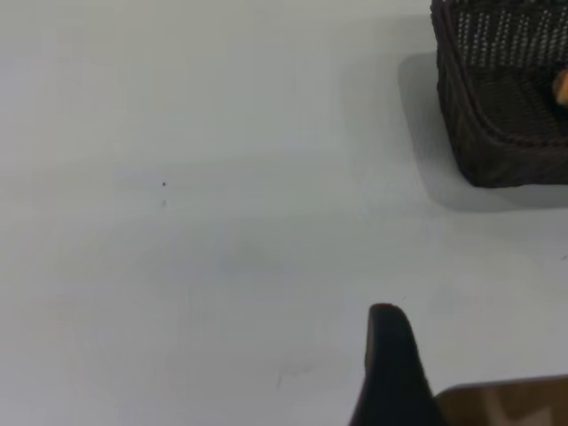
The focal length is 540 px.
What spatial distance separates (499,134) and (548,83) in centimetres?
19.6

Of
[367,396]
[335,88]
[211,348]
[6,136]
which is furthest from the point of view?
[335,88]

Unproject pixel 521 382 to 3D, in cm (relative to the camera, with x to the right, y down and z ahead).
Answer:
(18.1, 12.8, 42.9)

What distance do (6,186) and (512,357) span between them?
1.494 feet

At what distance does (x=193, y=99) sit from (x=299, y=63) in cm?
12.0

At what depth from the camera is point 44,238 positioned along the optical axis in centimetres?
46.8

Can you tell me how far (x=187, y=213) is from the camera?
48.7 cm

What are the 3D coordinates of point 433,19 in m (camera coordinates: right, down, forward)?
(0.131, -0.183, 0.500)

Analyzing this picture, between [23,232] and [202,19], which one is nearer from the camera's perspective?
[23,232]

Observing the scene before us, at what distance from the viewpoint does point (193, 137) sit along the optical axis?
52.7cm

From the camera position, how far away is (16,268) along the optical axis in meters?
0.453

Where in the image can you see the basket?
(506, 133)

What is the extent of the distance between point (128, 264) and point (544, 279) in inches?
14.08

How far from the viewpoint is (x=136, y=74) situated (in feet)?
1.837

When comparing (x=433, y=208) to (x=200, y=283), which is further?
(x=433, y=208)

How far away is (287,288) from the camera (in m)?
0.457

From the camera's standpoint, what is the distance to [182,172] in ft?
1.665

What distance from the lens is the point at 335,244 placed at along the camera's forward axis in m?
0.480
